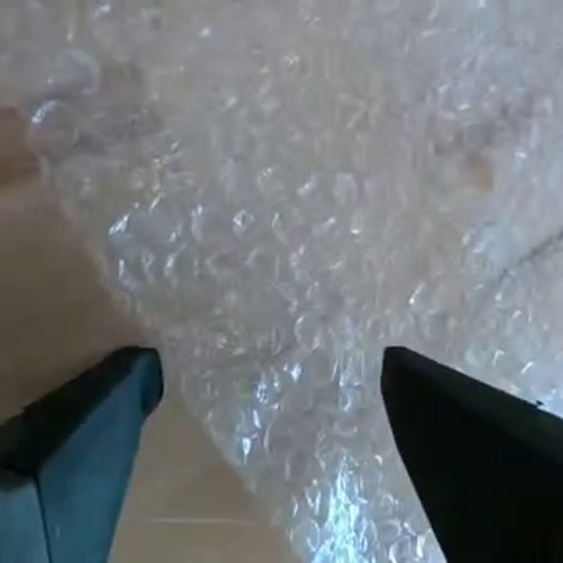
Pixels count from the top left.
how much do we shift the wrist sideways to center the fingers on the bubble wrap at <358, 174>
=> Maybe 2.2 centimetres right.
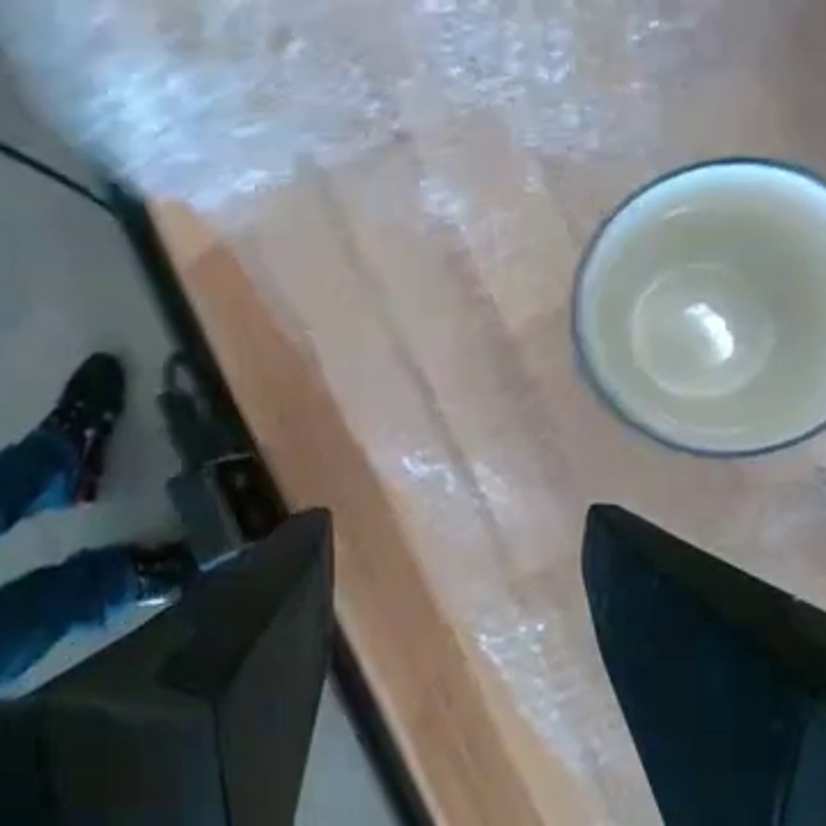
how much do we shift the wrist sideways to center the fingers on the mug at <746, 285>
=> Maybe 13.1 centimetres right.
